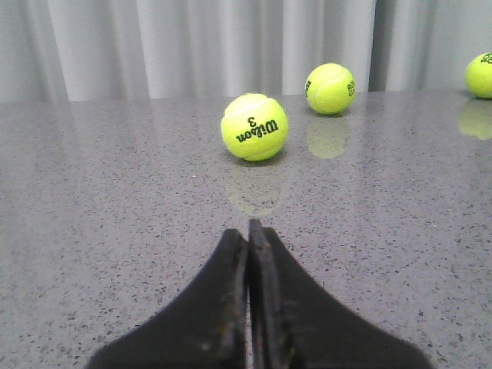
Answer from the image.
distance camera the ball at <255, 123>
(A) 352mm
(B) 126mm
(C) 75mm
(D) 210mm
A
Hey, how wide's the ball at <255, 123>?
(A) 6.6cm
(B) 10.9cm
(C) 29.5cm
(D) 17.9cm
A
